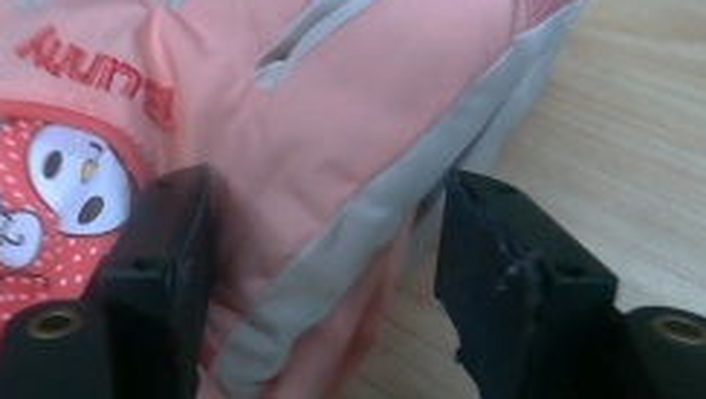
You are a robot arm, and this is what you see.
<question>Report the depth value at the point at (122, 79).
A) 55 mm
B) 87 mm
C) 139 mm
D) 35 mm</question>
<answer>B</answer>
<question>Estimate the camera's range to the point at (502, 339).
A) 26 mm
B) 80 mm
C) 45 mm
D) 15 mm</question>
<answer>B</answer>
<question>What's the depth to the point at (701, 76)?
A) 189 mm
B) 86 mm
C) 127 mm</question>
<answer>A</answer>
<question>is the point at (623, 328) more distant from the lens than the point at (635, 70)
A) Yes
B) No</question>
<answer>B</answer>
